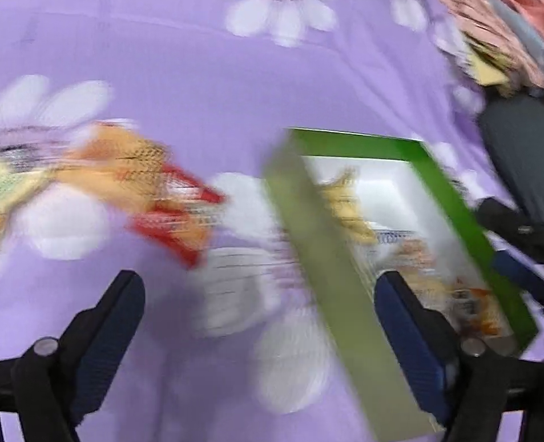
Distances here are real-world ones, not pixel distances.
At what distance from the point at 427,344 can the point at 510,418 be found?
374mm

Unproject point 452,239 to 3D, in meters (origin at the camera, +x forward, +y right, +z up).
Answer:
(0.368, 0.209, -0.026)

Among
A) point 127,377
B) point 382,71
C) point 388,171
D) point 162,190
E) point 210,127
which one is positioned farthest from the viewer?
point 382,71

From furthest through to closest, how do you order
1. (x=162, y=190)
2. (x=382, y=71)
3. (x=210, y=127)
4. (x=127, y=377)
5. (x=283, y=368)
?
(x=382, y=71) → (x=210, y=127) → (x=162, y=190) → (x=283, y=368) → (x=127, y=377)

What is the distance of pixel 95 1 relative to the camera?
0.38 metres

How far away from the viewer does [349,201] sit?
0.30 meters

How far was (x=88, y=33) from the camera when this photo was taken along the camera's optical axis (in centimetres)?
37.1

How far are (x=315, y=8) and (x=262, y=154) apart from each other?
13.49 inches

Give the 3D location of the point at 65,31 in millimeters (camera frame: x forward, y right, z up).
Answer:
(356, -275, 245)

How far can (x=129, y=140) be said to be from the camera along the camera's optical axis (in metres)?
0.28

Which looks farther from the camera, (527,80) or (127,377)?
(527,80)

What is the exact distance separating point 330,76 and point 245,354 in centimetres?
46.1

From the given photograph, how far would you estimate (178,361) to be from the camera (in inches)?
8.56

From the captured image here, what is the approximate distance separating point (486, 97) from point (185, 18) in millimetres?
777

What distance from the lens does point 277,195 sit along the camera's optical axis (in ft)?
1.06

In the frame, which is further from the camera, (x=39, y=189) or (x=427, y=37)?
(x=427, y=37)

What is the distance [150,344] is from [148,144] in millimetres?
166

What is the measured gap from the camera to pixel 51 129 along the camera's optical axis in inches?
11.07

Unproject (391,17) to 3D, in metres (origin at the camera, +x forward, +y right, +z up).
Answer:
(0.569, 0.236, 0.386)

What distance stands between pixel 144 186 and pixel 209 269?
8.3cm

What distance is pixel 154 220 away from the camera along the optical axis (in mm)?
254

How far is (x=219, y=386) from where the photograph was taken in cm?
21.7

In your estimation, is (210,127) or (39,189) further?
(210,127)
